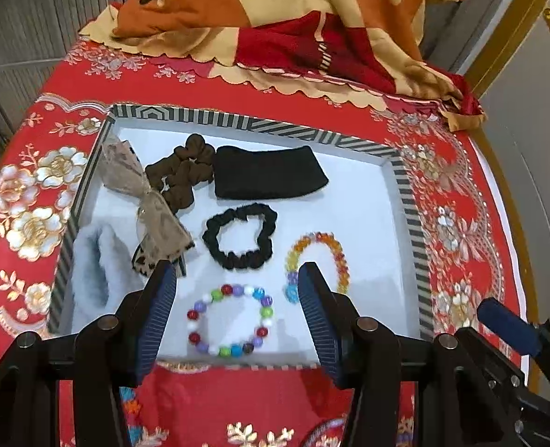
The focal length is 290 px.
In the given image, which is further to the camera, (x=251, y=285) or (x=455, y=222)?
(x=455, y=222)

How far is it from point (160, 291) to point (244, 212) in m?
0.170

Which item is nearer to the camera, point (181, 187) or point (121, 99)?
point (181, 187)

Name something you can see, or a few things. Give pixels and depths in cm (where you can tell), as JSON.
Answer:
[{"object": "brown scrunchie", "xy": [184, 175], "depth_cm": 24.7}, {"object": "lace bow clip", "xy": [146, 203]}, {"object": "black scrunchie", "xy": [221, 255], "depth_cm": 24.1}, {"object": "black headband", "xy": [267, 175], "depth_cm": 26.3}, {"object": "grey fluffy band", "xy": [98, 269]}, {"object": "rainbow crystal bracelet", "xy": [337, 249]}]

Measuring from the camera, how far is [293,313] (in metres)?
0.246

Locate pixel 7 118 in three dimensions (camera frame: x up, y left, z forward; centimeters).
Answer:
(40.1, 104.2, 70.4)

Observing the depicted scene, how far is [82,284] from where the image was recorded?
0.540 ft

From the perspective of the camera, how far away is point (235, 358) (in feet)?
0.696

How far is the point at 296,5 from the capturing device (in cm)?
37.1

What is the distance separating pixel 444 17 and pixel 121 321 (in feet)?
2.865

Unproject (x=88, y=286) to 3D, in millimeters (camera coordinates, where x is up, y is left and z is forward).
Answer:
(-47, 127, 166)

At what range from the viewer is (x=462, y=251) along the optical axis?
340 millimetres

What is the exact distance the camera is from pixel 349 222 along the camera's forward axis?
0.300m

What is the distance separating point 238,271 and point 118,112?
202mm

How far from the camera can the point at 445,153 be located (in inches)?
16.47

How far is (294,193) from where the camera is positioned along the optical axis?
27.5 cm

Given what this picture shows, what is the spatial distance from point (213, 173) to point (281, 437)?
245mm

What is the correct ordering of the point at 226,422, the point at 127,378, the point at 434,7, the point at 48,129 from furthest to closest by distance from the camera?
the point at 434,7
the point at 48,129
the point at 226,422
the point at 127,378
